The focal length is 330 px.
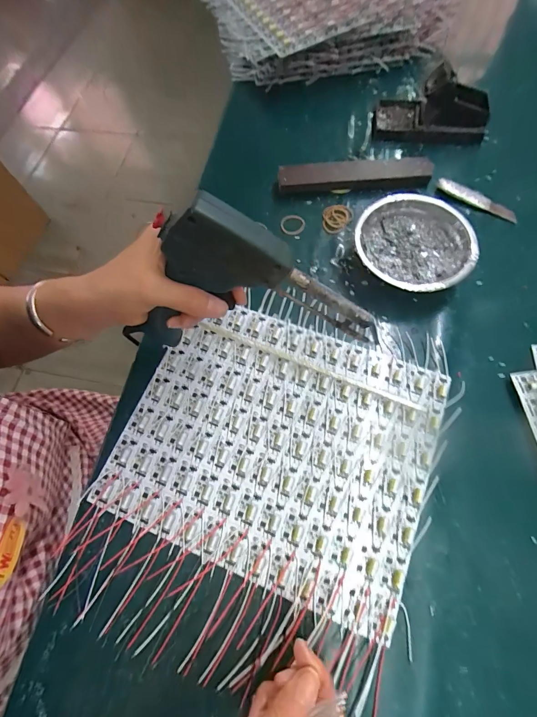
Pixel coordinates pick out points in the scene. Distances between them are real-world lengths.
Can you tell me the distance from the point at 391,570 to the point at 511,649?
101 millimetres

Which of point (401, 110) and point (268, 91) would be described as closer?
point (401, 110)

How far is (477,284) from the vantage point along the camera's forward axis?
381 mm

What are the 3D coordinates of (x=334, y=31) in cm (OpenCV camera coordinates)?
(8.9, -43.7, 44.8)

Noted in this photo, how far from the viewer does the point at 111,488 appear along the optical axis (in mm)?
321

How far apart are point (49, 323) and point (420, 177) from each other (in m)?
0.458

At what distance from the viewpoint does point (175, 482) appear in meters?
0.320

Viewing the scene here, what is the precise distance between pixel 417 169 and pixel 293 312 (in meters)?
0.256

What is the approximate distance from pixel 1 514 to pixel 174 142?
1.392 meters

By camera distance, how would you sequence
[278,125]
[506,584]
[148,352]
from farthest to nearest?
[278,125] > [148,352] > [506,584]

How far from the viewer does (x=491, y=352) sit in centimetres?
35.4

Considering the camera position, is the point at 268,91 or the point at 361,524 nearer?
the point at 361,524

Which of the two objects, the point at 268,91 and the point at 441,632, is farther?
the point at 268,91

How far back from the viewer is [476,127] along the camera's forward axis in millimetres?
439

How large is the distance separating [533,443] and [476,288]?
0.567 ft

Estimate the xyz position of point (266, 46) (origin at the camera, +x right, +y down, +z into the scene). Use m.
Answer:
(-0.003, -0.448, 0.481)

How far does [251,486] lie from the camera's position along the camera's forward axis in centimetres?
31.6

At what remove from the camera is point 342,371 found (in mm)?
355

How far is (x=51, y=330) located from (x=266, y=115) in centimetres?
57.7

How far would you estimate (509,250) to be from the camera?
392mm

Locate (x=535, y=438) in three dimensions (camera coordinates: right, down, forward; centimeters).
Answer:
(24.8, 7.4, 31.0)

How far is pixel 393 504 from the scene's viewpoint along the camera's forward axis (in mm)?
305

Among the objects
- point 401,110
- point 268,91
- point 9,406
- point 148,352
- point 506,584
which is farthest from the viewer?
point 268,91
